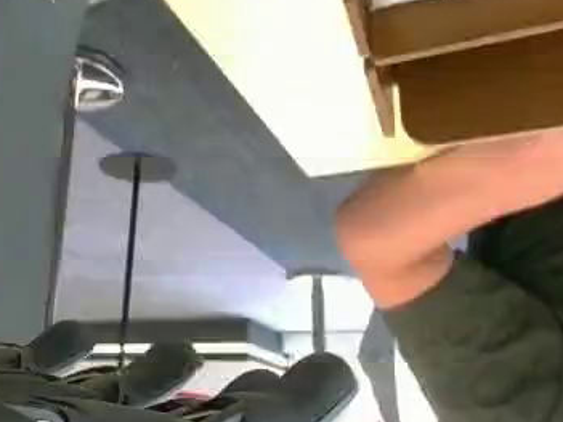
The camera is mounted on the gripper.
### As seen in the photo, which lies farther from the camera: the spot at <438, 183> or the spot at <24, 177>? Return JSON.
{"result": "spot at <24, 177>"}

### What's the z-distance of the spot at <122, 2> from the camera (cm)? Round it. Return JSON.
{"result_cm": 162}

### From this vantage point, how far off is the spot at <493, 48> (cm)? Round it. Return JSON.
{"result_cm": 23}

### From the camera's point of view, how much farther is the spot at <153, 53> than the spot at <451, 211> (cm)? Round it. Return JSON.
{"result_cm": 125}

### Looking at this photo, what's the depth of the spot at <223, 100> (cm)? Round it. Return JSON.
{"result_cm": 212}

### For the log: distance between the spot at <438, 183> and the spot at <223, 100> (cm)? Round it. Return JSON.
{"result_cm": 159}

